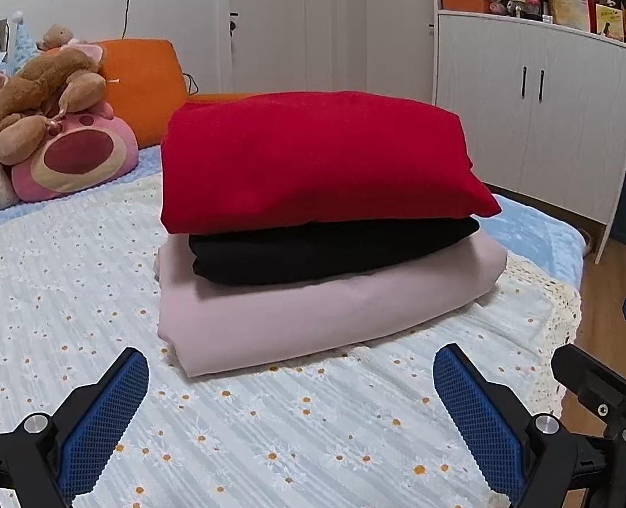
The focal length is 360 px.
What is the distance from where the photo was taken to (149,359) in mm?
245

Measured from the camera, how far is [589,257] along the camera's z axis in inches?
48.36

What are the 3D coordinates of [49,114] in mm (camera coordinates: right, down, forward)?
(-645, -349, 651)

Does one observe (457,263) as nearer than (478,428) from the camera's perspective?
No

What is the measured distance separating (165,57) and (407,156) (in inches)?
42.98

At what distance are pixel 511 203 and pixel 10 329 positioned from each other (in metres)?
0.692

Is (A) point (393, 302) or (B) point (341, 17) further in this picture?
(B) point (341, 17)

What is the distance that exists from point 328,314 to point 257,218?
3.26 inches

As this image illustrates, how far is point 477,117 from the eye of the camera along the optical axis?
1381 mm

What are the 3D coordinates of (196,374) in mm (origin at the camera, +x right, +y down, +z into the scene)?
(-80, 84, 228)

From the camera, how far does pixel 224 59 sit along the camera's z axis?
4.717 feet

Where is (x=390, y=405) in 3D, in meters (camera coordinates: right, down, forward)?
(0.052, 0.099, 0.215)

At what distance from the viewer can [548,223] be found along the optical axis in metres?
0.464

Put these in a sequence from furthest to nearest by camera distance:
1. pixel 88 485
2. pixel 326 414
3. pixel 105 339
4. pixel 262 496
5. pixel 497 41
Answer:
pixel 497 41, pixel 105 339, pixel 326 414, pixel 262 496, pixel 88 485

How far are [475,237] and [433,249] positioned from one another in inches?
2.15

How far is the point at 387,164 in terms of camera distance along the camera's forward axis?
23.0 centimetres

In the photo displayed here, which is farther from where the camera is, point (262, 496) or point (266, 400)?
point (266, 400)

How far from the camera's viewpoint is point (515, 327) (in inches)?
10.82

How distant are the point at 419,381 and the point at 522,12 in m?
1.678

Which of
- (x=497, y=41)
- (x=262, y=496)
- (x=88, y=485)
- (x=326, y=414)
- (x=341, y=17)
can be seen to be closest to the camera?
(x=88, y=485)

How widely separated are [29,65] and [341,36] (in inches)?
68.37

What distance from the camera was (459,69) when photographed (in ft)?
4.374

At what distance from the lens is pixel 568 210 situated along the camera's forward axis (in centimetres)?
125.7
